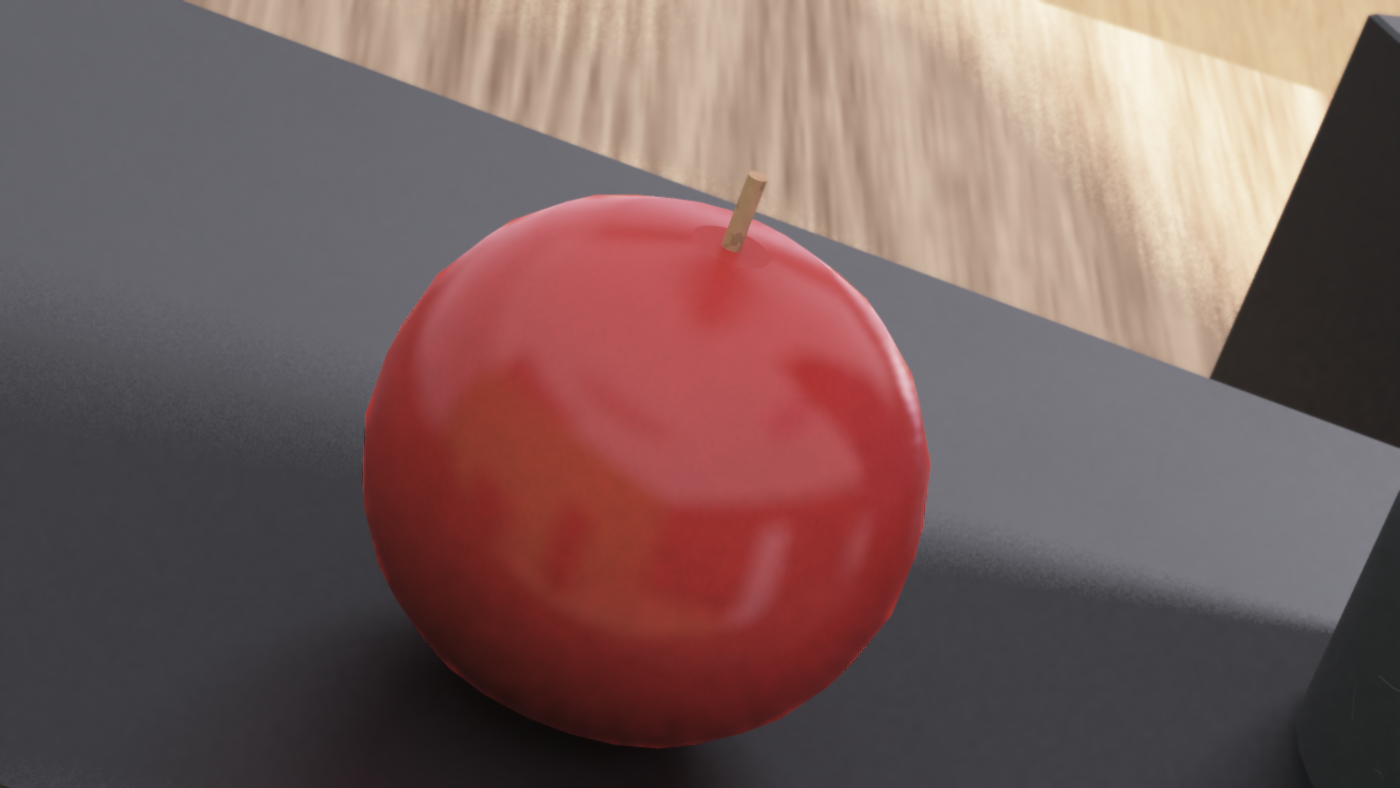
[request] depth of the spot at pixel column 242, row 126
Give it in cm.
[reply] 76.4 cm
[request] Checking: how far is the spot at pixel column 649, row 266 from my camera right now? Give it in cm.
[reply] 61.4 cm
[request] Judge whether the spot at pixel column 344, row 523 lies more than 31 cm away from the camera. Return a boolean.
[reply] true
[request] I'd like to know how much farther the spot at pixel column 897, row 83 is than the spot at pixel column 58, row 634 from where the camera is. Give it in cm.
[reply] 107.7 cm
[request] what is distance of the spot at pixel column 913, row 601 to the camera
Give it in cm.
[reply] 70.3 cm
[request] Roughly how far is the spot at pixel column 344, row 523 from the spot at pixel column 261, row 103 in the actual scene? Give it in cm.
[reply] 12.3 cm
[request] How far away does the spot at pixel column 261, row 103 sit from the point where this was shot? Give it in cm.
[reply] 77.3 cm
